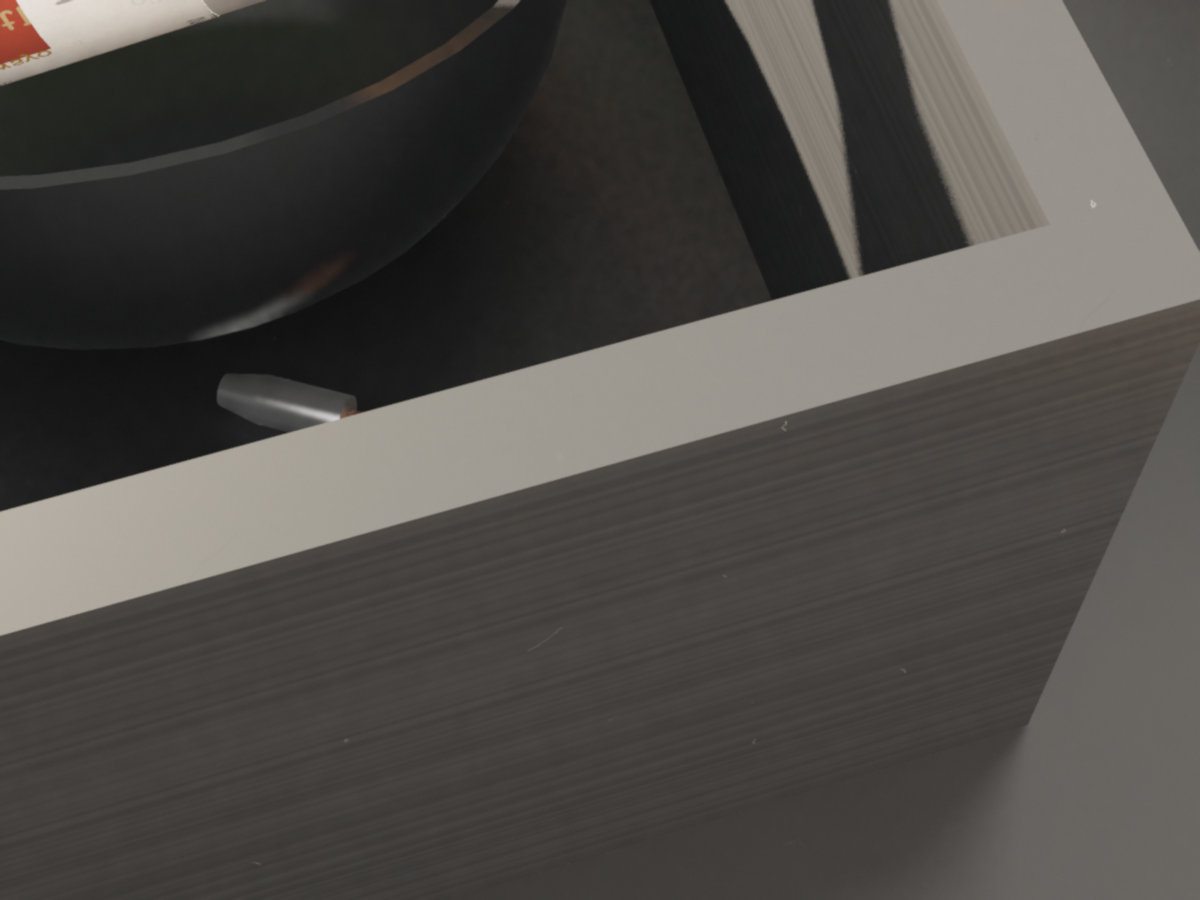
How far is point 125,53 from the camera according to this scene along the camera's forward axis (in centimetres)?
35.2

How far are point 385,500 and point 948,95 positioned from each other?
7.9cm

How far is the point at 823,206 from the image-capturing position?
0.278 metres

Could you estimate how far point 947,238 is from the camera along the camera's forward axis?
22.6 cm

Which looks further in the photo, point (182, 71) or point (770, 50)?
point (182, 71)

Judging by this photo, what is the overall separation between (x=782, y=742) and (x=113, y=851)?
0.301ft

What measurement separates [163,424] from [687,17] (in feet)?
0.372

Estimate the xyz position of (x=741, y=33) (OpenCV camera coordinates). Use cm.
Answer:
(2.2, -6.4, 29.8)

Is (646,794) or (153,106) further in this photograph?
(153,106)

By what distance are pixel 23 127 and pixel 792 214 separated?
0.462 ft

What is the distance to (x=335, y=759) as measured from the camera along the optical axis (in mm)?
224

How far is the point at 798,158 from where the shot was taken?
28.4cm

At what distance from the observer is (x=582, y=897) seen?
28.3 centimetres

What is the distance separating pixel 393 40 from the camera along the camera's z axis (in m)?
0.343

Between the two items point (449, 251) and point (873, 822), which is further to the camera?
point (449, 251)

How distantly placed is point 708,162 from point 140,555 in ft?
0.609

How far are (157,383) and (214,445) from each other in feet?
0.053

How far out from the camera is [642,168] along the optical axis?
0.343 m

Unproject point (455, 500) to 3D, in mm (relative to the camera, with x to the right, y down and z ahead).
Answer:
(-14, 5, 180)

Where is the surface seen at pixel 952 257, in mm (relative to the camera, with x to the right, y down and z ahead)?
(35, -19, 191)

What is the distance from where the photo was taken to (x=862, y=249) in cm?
26.4
